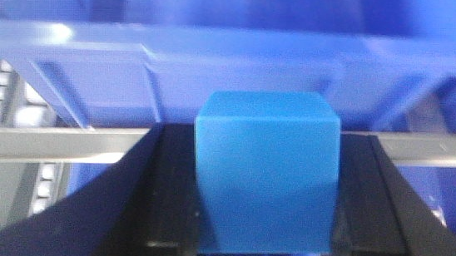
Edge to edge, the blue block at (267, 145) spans 34 mm.
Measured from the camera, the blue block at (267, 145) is 98 mm away.
